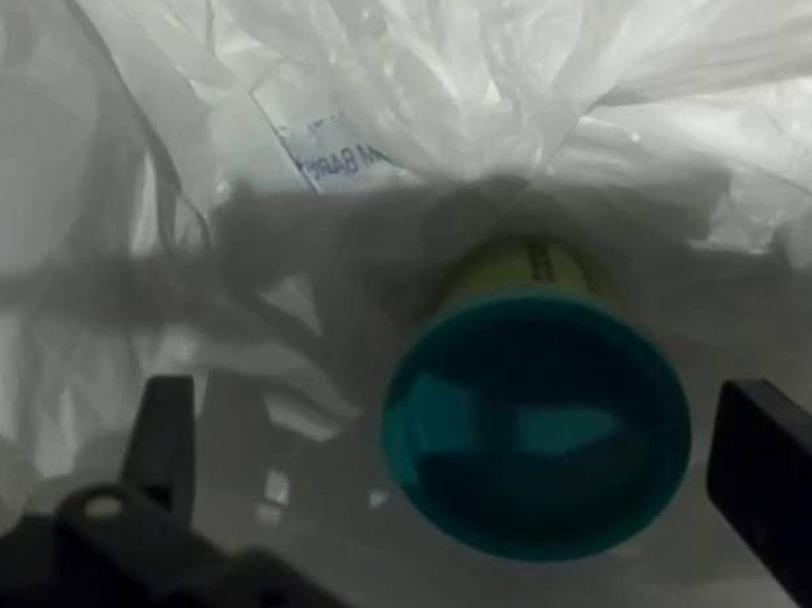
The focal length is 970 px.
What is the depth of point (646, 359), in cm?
15.8
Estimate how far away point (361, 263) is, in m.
0.211
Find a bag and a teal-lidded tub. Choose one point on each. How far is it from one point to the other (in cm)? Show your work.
Bag: at (349, 49), depth ~ 19.9 cm
Teal-lidded tub: at (538, 424), depth ~ 17.0 cm
Offset across the image ~ 7.9 cm
Depth offset = 19.9 - 17.0 = 2.9 cm
Straight-line distance = sqrt(offset across the image**2 + depth offset**2) = sqrt(7.9**2 + 2.9**2) = 8.4 cm
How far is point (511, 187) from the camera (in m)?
0.203
